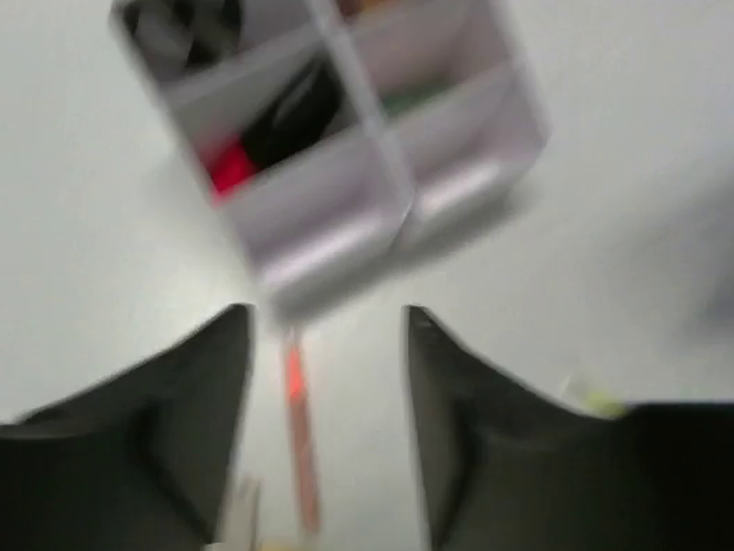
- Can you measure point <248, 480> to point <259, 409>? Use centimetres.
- Approximately 4.1 centimetres.
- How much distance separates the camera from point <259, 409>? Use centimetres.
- Approximately 33.0 centimetres.
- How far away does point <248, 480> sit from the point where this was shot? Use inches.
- Approximately 12.6 inches.
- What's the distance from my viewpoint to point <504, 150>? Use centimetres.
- Approximately 37.3 centimetres.
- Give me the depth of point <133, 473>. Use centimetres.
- Approximately 7.0 centimetres.
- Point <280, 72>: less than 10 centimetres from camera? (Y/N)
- N.
